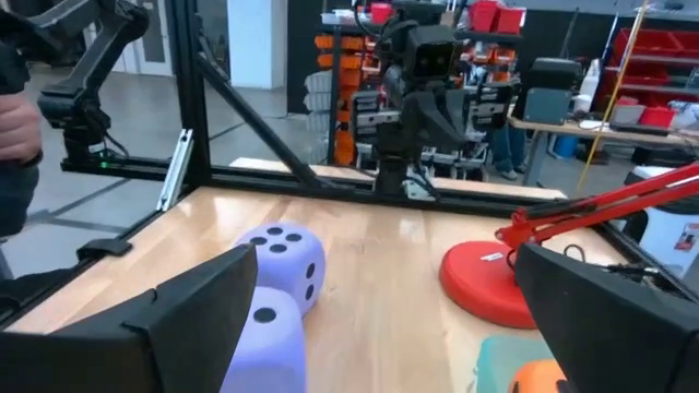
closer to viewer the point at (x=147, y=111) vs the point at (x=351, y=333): the point at (x=351, y=333)
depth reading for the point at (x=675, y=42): 137.4 in
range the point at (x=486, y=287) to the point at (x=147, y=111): 176.0 in
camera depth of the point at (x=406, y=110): 14.8 in
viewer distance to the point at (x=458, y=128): 14.1 in
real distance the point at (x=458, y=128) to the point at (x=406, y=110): 2.2 in
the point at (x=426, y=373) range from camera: 12.6 in
